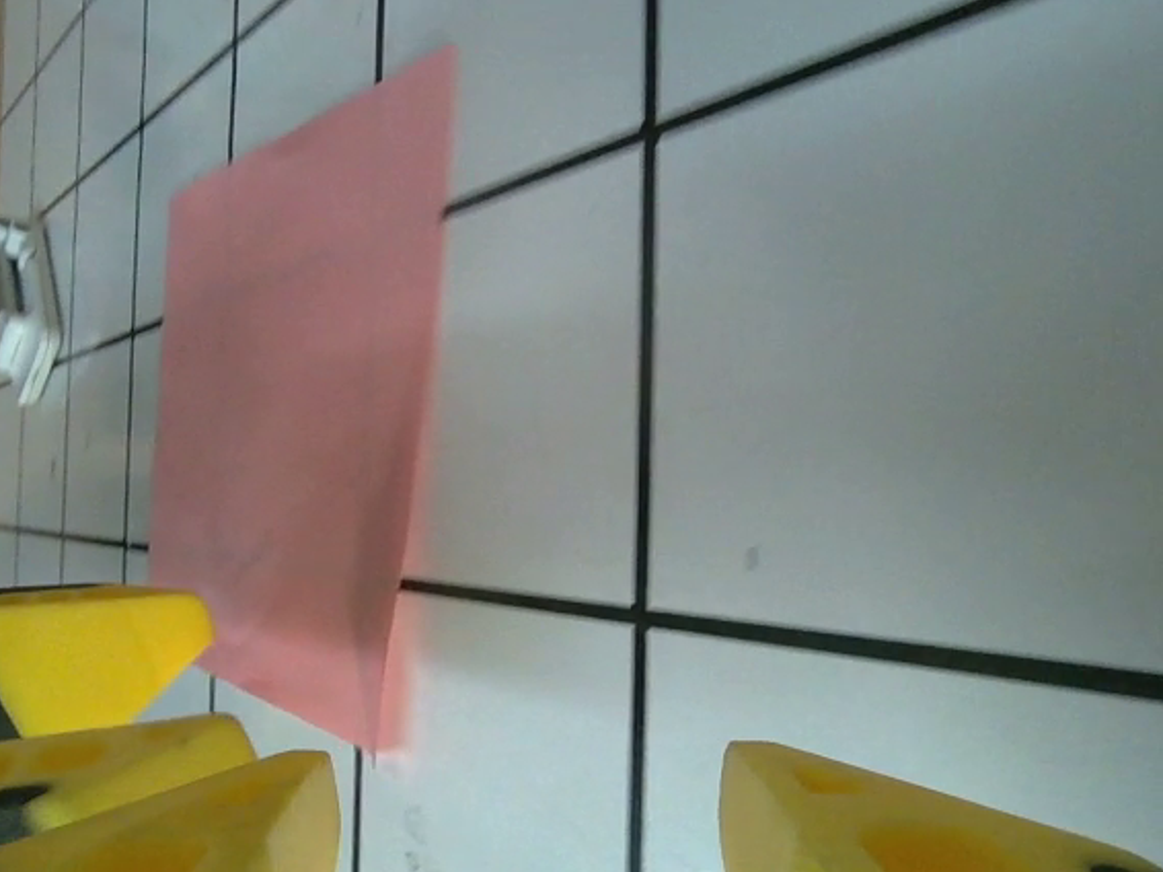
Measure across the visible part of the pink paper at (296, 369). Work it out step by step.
Actual span ~ 19.5 cm
Endpoints: (272, 702), (315, 120)
Span in the image = sqrt((315 - 272)**2 + (702 - 120)**2) = 584 px
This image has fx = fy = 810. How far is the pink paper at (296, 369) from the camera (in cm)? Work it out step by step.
Distance from the camera = focal length * actual span / span in the image = 810 * 19.5 / 584 = 27.0 cm
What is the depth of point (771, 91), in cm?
14.8
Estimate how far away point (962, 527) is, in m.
0.123
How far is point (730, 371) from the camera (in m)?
0.152
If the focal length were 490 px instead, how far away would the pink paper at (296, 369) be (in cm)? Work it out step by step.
Distance from the camera = focal length * actual span / span in the image = 490 * 19.5 / 584 = 16.4 cm
